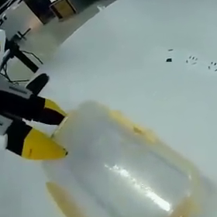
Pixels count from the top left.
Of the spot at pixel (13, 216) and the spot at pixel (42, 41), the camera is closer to the spot at pixel (13, 216).
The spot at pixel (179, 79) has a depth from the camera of 0.251 m.
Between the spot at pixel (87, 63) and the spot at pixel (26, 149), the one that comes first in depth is the spot at pixel (26, 149).
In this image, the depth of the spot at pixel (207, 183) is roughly 0.148 m.
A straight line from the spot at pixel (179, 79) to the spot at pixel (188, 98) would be 0.044 m long.
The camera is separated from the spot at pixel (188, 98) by 0.223 m.
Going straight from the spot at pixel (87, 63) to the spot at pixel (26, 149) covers 0.310 m.
